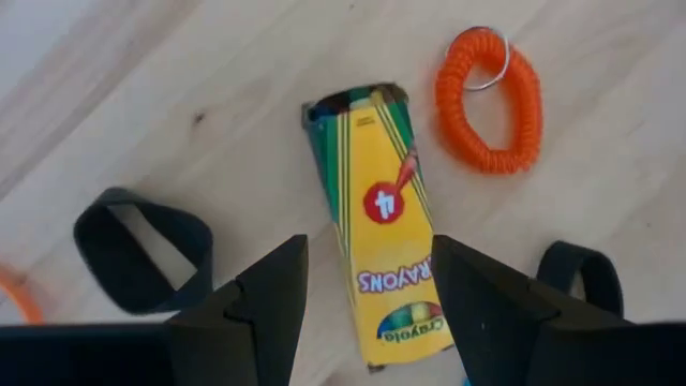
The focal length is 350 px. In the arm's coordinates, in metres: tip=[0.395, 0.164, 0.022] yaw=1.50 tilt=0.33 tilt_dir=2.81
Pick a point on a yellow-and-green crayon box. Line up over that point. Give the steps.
Yellow-and-green crayon box: pixel (356, 122)
Where the gripper would land: (366, 240)
Error right in the picture ≈ -0.004 m
Error up in the picture ≈ 0.043 m
Picture right, in the arm's axes = (cos(yaw), sin(yaw)) = (cos(1.50), sin(1.50)) = (0.071, 0.997)
Picture up, in the arm's axes = (-sin(yaw), cos(yaw)) = (-0.997, 0.071)
Move = error right × picture right + error up × picture up = -0.004 × (0.071, 0.997) + 0.043 × (-0.997, 0.071) = (-0.043, -0.001) m
New position = tip + move = (0.395, 0.164) + (-0.043, -0.001) = (0.352, 0.163) m
Distance to move = √((-0.043)² + (-0.001)²) = 0.043 m
Lined up before the move (within 0.02 m)? 0.043 ≥ 0.02, so no
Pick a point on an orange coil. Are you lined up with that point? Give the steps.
Orange coil: pixel (477, 47)
Where the gripper would land: (366, 240)
Error right in the picture ≈ 0.045 m
Error up in the picture ≈ 0.074 m
Picture right, in the arm's axes = (cos(yaw), sin(yaw)) = (cos(1.50), sin(1.50)) = (0.071, 0.997)
Picture up, in the arm's axes = (-sin(yaw), cos(yaw)) = (-0.997, 0.071)
Move = error right × picture right + error up × picture up = 0.045 × (0.071, 0.997) + 0.074 × (-0.997, 0.071) = (-0.071, 0.050) m
New position = tip + move = (0.395, 0.164) + (-0.071, 0.050) = (0.324, 0.214) m
Distance to move = √((-0.071)² + 0.050²) = 0.087 m
Lined up (within 0.02 m)? 0.087 ≥ 0.02, so no
